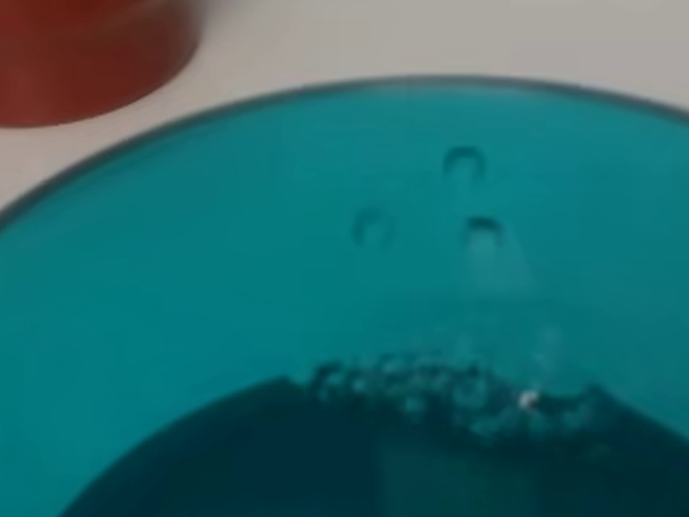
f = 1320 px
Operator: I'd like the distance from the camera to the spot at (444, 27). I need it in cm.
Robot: Somewhere near 33.1 cm.
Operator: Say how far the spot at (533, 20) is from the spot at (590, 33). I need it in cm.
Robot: Looks like 1.5 cm.
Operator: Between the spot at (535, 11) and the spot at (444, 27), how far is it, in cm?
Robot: Just about 2.3 cm.
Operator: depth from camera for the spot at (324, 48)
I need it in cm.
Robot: About 32.6 cm from the camera.
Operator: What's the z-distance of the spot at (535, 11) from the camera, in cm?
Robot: About 33.4 cm from the camera.
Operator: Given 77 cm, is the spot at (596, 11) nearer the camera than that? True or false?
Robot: True
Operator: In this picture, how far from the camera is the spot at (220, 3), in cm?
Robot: The camera is 34.7 cm from the spot at (220, 3).
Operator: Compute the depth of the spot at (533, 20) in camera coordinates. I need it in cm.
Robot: The depth is 33.2 cm.
